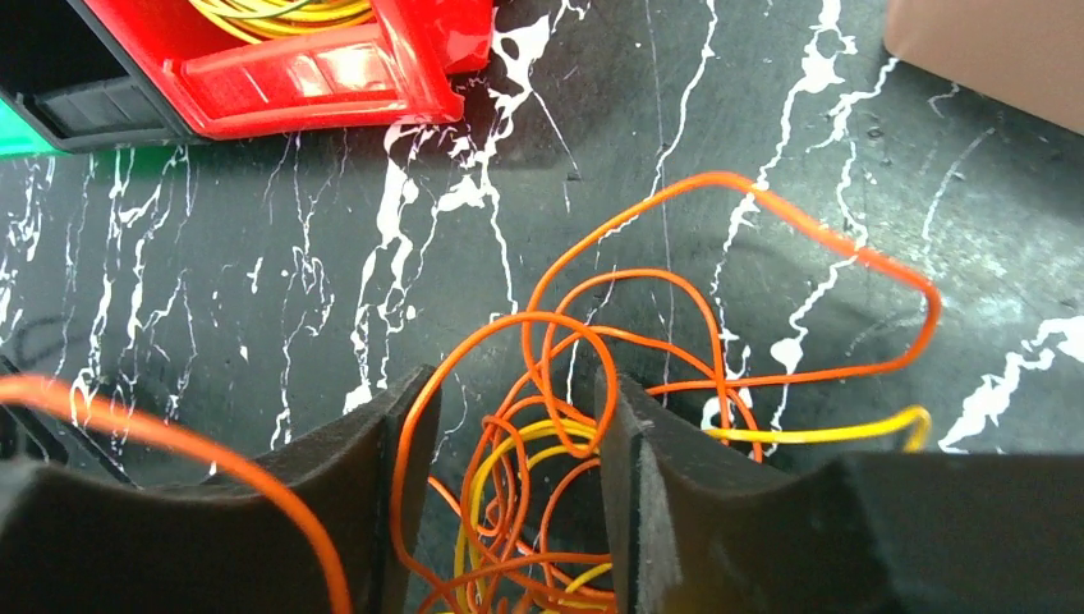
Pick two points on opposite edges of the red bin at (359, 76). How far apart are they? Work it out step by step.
Physical span: about 11.6 cm
Edge pixels: (142, 69), (478, 69)
Apparent span = 478 - 142 = 336 px
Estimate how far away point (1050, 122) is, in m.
0.114
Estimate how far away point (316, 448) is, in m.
0.088
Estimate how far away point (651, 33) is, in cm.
15.6
